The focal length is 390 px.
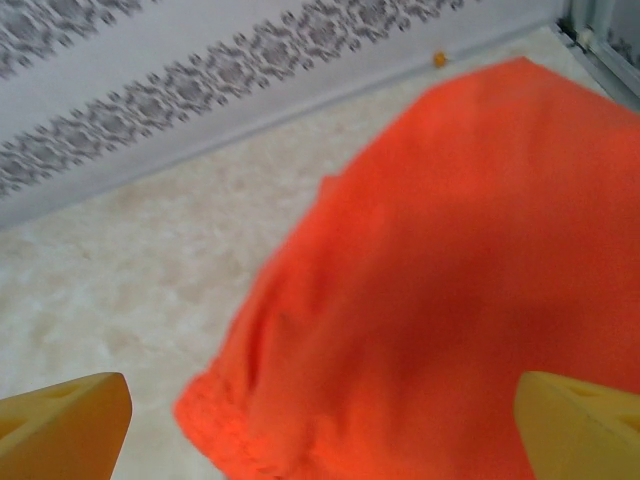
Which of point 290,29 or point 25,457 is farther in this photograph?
point 290,29

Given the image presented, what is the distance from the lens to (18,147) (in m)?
0.533

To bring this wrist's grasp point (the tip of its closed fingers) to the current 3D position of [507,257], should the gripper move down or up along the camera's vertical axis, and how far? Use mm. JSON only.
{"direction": "up", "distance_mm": 29}

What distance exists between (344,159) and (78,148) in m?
0.385

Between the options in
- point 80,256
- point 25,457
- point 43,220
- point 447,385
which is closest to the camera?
point 25,457

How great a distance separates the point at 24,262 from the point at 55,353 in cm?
20.1

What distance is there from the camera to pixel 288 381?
0.614 ft

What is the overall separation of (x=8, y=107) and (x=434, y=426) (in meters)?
0.599

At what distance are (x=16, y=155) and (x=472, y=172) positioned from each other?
24.17 inches

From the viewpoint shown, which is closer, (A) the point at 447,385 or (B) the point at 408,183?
(A) the point at 447,385

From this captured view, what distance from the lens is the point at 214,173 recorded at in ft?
1.611

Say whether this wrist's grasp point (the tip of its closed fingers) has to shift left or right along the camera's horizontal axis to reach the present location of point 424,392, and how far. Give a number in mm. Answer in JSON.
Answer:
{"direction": "right", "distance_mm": 44}

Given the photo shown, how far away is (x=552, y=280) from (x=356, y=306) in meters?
0.086

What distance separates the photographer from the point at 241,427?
0.660ft

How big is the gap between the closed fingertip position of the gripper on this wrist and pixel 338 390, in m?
0.091

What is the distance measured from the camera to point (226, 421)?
0.205 m

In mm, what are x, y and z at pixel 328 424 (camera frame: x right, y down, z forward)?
(4, 83, 179)

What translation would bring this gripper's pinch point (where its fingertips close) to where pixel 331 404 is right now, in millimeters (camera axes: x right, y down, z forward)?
(5, 38, 85)

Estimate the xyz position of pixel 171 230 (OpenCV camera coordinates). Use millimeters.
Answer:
(-174, -16, 458)

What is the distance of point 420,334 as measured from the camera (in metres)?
0.176

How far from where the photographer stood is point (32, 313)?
46.8cm

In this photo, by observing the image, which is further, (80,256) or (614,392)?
(80,256)

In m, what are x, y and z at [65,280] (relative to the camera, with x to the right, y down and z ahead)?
(-0.314, 0.045, 0.481)

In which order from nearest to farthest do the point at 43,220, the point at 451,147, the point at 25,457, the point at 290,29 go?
the point at 25,457, the point at 451,147, the point at 290,29, the point at 43,220

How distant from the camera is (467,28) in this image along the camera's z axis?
454 mm

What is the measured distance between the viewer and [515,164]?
0.191 meters

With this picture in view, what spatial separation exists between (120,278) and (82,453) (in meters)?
0.410
